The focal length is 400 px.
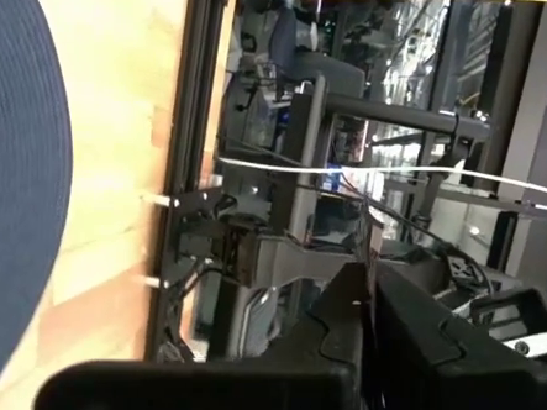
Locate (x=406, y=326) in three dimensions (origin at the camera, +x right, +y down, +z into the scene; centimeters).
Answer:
(2.3, 2.1, 6.6)

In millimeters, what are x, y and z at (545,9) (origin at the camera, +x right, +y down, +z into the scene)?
(2045, -1479, 2805)

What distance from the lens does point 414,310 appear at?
72 millimetres

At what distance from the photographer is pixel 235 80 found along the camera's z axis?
3.44m

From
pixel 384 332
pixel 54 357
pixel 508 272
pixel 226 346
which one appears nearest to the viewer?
pixel 384 332

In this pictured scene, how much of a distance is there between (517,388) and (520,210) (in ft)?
12.09

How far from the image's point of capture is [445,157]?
97.5 cm

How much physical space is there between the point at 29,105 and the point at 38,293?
5.80 inches

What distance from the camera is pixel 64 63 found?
31.9 cm

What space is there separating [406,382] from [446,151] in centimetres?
101.4

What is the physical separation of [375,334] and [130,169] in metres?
0.41

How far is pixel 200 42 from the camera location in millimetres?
529

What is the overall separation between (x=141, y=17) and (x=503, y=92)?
332.9 centimetres

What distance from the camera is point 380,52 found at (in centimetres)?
338.5

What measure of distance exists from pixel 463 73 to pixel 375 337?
3.71m

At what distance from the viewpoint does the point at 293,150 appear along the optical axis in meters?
0.91

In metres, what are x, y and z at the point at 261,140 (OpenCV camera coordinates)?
(-0.095, -0.558, 3.486)

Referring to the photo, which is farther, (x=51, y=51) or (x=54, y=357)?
(x=54, y=357)

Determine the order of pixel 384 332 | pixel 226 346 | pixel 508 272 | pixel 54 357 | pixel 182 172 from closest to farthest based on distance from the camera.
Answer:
pixel 384 332, pixel 54 357, pixel 182 172, pixel 226 346, pixel 508 272

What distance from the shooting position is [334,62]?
10.252 ft

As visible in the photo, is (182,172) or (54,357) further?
(182,172)

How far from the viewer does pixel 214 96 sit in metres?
0.63

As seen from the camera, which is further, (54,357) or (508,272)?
(508,272)
